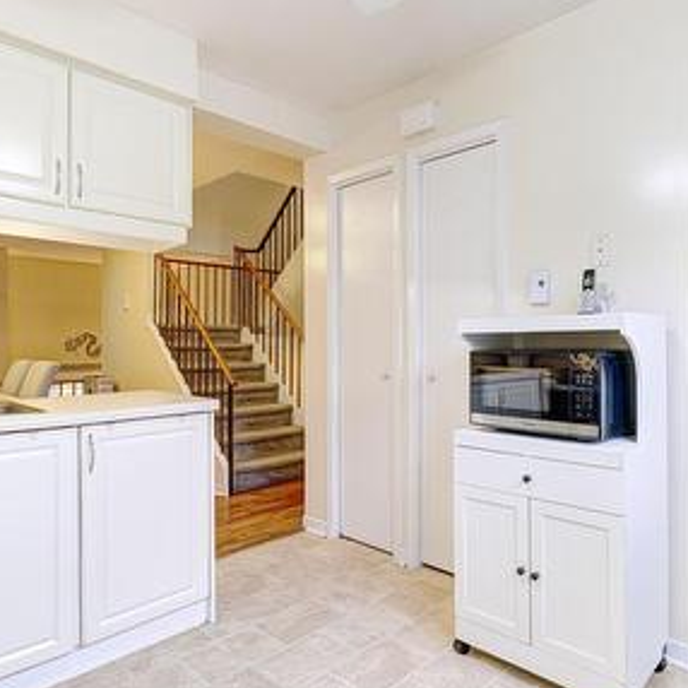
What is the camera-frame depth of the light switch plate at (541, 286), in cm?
237.9
